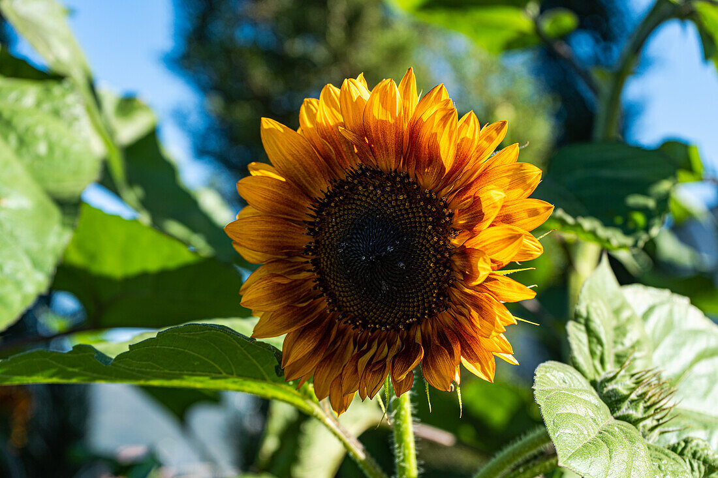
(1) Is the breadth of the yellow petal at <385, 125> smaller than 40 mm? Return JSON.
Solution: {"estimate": true}
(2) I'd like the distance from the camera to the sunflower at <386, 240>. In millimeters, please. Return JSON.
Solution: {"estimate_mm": 350}
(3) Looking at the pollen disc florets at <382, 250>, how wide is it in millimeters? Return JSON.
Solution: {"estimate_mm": 67}
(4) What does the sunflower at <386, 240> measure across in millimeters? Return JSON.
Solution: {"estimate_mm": 141}
